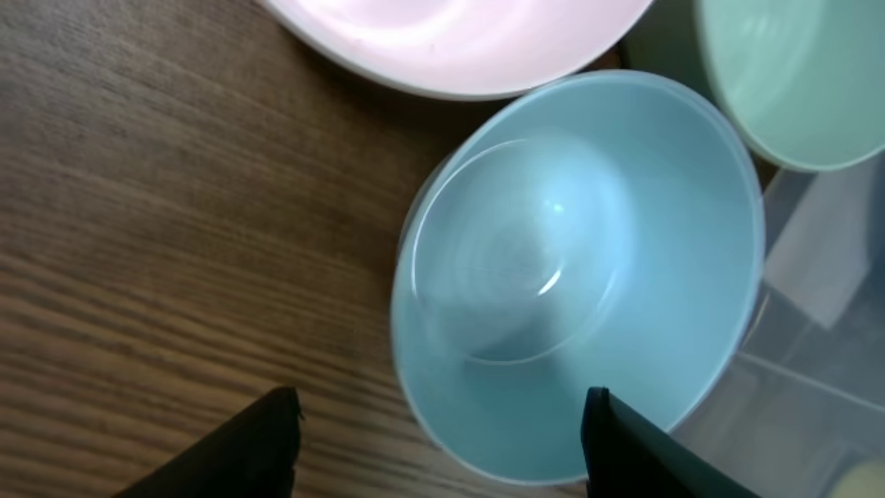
The blue bowl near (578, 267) - right of the hand or not? Reply YES or NO.
=> YES
Please tell me the depth of the blue bowl as seen from the camera.
=> 171 millimetres
